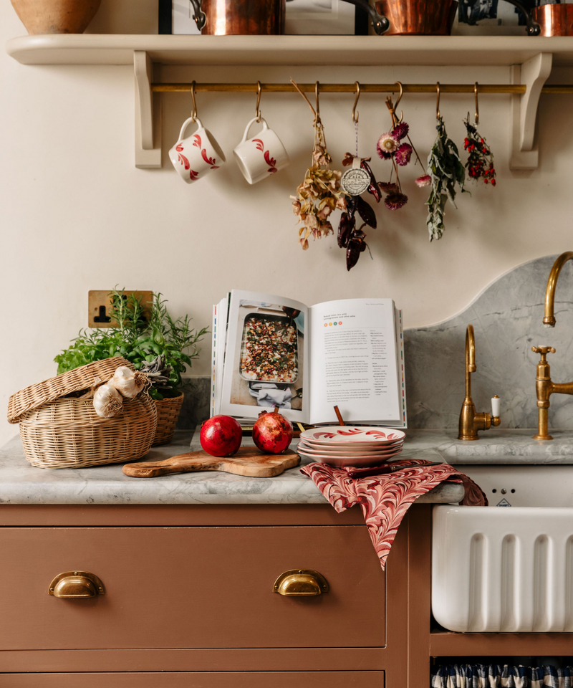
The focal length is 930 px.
[request] What is the longest measurement of the wicker basket @ <80, 423>?
[reply] 0.9 feet
[request] Roughly how long would you say the basket lid @ <62, 386> is?
[reply] 0.8 feet
[request] Could you tell me the width of the cookbook page @ <266, 357>?
[reply] 0.6 feet
[request] Which would be longer on a tape measure, the open cookbook @ <308, 360> or the cookbook page @ <266, 357>?
[reply] the open cookbook
[request] How far do you reckon the cookbook page @ <266, 357> is from the open cookbook @ <308, 360>?
[reply] 0.3 feet
